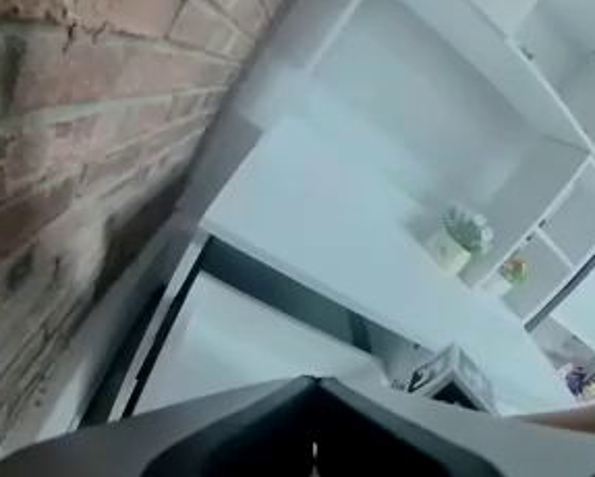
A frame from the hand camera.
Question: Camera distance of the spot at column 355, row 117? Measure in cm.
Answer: roughly 86.7 cm

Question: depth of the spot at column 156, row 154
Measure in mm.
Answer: roughly 470 mm

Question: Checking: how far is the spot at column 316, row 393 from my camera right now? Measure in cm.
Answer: roughly 10.4 cm

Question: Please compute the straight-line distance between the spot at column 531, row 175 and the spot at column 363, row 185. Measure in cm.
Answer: roughly 51.0 cm

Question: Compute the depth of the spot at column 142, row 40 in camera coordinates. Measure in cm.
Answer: roughly 22.2 cm

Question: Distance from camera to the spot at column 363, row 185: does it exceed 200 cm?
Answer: no

